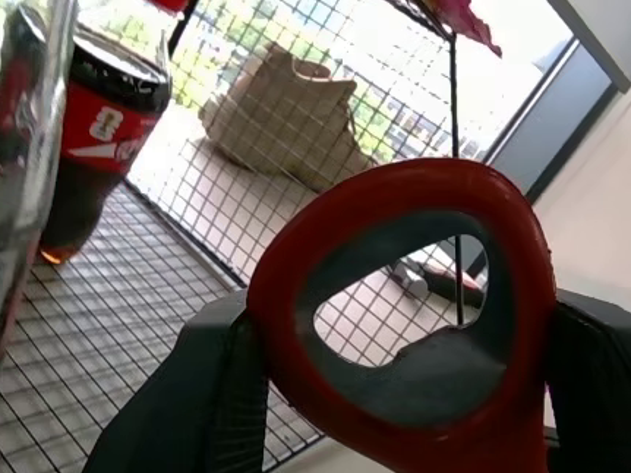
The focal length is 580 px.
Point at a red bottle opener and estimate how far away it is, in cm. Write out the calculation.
Pixel: (450, 413)
Edge pixels: (272, 380), (538, 365)
Size in the image = sqrt((538 - 272)**2 + (380 - 365)**2) = 266 px
Actual size ~ 4.0 cm
Distance from the camera = focal length * actual size / size in the image = 580 * 4.0 / 266 = 8.7 cm
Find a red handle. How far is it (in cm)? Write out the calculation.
Pixel: (479, 464)
Edge pixels: (272, 380), (538, 365)
Size in the image = sqrt((538 - 272)**2 + (380 - 365)**2) = 266 px
Actual size ~ 4.0 cm
Distance from the camera = focal length * actual size / size in the image = 580 * 4.0 / 266 = 8.7 cm
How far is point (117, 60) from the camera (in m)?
0.245
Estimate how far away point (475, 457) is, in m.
0.091
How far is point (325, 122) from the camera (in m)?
0.645
